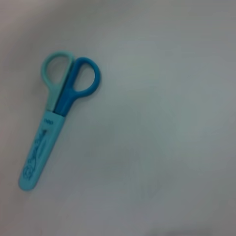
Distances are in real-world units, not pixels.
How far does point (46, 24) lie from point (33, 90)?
0.063 metres

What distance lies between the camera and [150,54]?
0.252 m

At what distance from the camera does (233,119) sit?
0.230 m

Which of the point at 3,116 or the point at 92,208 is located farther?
the point at 3,116

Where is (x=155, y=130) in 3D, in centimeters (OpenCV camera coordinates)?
(3.0, 1.0, 24.0)

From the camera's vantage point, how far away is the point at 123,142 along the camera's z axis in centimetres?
24.3

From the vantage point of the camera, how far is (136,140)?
24.1cm

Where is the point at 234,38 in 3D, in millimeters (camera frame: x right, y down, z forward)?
(92, -63, 241)

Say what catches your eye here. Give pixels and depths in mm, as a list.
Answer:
- scissors [57, 123]: 249 mm

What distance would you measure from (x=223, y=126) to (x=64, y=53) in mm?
144

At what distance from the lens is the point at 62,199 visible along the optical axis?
24.5cm

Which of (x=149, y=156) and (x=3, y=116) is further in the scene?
(x=3, y=116)

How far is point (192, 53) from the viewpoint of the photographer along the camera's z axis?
0.805 feet

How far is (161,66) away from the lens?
24.8cm

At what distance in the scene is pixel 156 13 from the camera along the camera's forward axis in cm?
25.8

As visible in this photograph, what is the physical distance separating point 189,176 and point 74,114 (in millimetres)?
107

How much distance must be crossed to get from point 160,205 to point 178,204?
1.4 centimetres
